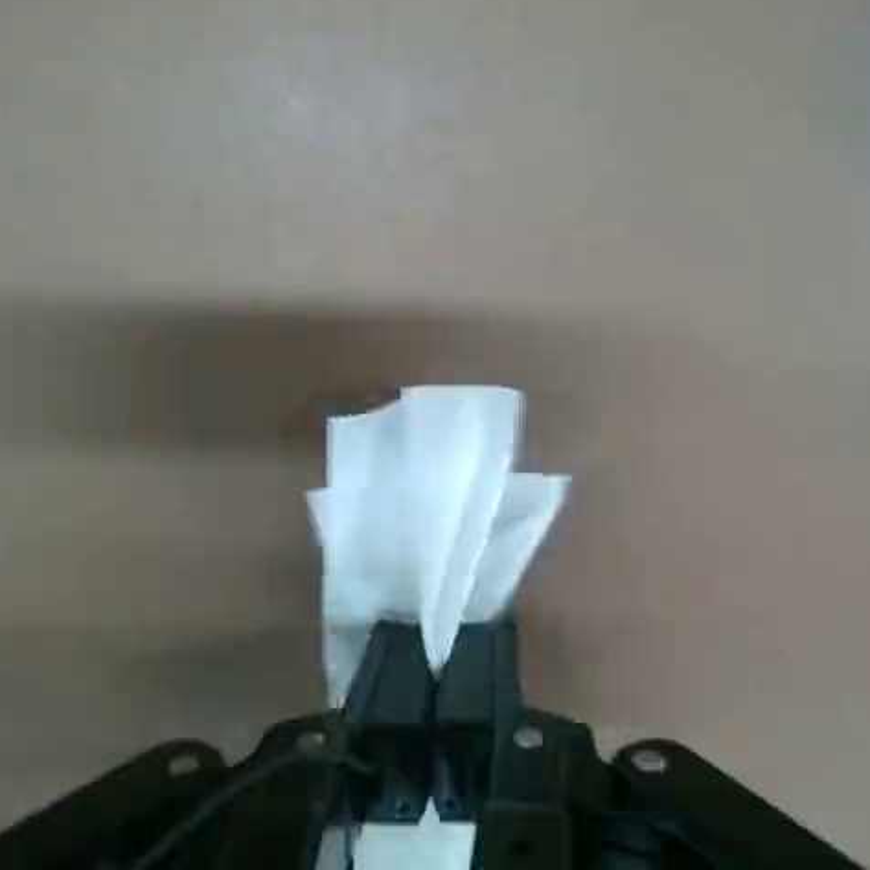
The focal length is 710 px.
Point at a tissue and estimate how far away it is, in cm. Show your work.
Location: (431, 523)
Edges: (429, 387), (454, 638)
Apparent span = √((454 - 429)² + (638 - 387)²) = 252 px
Real span ≈ 5.0 cm
Depth = focal length · real span / apparent span = 710 · 5.0 / 252 = 14.1 cm
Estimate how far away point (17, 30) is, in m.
0.129
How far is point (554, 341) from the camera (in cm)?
16.2
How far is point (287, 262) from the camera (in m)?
0.148
